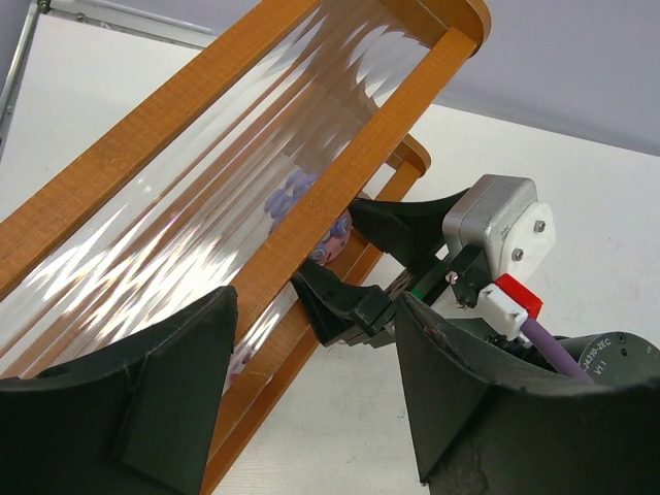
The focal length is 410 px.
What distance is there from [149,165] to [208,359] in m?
0.117

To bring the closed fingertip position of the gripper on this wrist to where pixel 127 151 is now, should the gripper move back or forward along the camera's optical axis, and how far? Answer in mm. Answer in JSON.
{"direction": "forward", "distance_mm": 31}

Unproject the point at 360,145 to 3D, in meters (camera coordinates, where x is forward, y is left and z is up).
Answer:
(0.215, -0.017, 0.056)

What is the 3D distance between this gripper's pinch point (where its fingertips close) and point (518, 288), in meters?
0.082

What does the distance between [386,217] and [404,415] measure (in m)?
0.298

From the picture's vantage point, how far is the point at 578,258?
2.006ft

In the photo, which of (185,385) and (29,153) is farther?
(29,153)

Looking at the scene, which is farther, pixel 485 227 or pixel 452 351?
pixel 485 227

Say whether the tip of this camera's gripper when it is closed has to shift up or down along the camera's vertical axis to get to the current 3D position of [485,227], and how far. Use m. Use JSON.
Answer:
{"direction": "up", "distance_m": 0.027}

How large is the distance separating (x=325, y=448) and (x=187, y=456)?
0.392 metres

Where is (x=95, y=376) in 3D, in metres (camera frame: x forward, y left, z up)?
(0.069, 0.040, -0.022)

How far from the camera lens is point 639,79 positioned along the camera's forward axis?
0.574 m

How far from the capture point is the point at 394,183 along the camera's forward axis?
1.232 feet

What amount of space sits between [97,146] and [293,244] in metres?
0.097

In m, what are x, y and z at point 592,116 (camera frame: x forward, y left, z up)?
(0.660, -0.436, 0.224)

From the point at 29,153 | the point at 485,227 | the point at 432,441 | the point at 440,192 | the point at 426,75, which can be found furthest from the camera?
the point at 440,192

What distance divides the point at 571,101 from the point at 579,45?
0.123 m

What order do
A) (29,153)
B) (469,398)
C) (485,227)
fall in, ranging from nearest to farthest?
1. (469,398)
2. (485,227)
3. (29,153)

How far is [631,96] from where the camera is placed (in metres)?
0.609

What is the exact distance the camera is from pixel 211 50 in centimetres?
20.2

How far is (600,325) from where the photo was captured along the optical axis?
59.4 cm

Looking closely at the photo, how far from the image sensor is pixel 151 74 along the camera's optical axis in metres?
0.498

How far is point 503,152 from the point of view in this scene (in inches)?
24.43

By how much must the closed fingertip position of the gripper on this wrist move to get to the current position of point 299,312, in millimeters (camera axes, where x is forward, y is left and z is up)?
(174, 18, -31)

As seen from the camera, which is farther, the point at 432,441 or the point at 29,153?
the point at 29,153

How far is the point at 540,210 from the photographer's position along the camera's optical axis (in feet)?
0.577

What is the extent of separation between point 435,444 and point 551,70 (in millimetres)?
635
